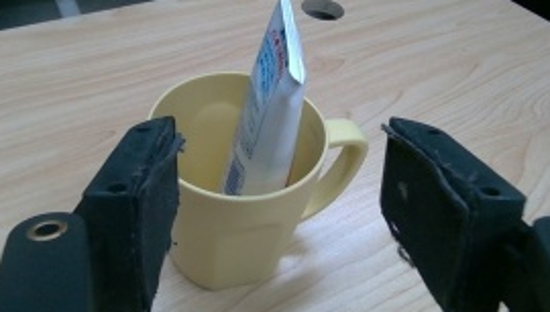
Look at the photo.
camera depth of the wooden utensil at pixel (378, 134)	No wooden utensil in view.
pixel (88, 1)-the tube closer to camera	The tube.
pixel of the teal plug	Teal plug not visible.
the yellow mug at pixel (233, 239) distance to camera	8.3 inches.
